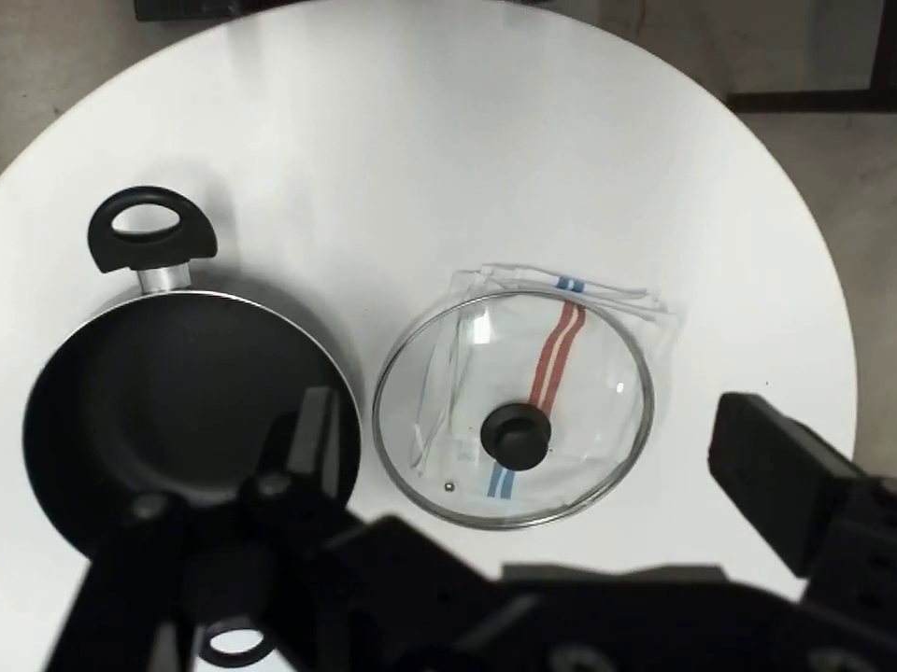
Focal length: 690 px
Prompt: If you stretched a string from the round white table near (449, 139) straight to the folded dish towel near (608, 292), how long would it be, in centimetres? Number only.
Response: 19.6

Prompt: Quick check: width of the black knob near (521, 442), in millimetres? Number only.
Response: 60

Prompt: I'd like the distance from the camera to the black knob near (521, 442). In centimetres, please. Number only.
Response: 58.1

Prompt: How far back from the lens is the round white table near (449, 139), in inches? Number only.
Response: 21.9

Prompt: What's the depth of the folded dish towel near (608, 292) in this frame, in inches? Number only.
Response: 23.9

